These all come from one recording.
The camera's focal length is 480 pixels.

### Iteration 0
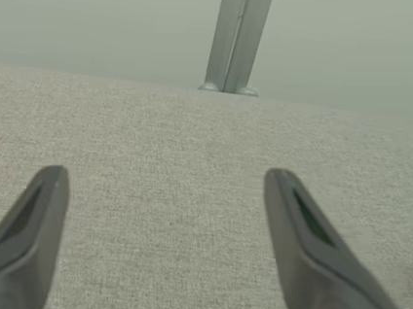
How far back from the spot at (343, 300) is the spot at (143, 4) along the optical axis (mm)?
Compared with the spot at (343, 300), the spot at (143, 4) is farther from the lens by 633 mm.
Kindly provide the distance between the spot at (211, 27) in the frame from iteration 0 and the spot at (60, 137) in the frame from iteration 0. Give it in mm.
Going straight from the spot at (211, 27) in the frame from iteration 0 to the spot at (60, 137) in the frame from iteration 0 covers 470 mm.
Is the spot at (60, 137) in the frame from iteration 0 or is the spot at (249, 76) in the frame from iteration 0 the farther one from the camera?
Comparing the spot at (60, 137) in the frame from iteration 0 with the spot at (249, 76) in the frame from iteration 0, the object at greater depth is the spot at (249, 76) in the frame from iteration 0.

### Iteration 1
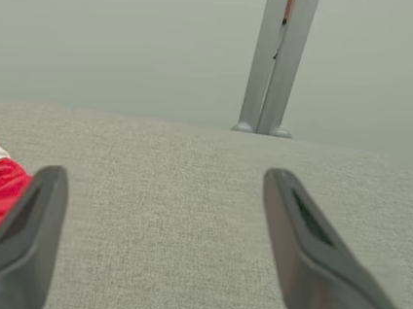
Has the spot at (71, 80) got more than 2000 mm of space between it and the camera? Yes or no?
No.
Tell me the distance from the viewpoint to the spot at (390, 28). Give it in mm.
The spot at (390, 28) is at a depth of 769 mm.
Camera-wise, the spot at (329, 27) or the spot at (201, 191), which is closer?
Comparing the spot at (329, 27) and the spot at (201, 191), the smaller distance from the camera belongs to the spot at (201, 191).
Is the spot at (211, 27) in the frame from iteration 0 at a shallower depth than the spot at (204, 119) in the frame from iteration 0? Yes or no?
No.
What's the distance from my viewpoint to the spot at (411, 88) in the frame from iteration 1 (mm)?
The range from the camera to the spot at (411, 88) in the frame from iteration 1 is 820 mm.
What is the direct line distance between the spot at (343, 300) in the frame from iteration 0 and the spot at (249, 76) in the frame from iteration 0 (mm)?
Going straight from the spot at (343, 300) in the frame from iteration 0 to the spot at (249, 76) in the frame from iteration 0 covers 742 mm.
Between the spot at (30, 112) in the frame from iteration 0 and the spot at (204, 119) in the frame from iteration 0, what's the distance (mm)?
The Euclidean distance from the spot at (30, 112) in the frame from iteration 0 to the spot at (204, 119) in the frame from iteration 0 measures 140 mm.
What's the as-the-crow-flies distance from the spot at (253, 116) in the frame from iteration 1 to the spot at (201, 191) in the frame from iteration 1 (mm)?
Straight-line distance, the spot at (253, 116) in the frame from iteration 1 to the spot at (201, 191) in the frame from iteration 1: 481 mm.
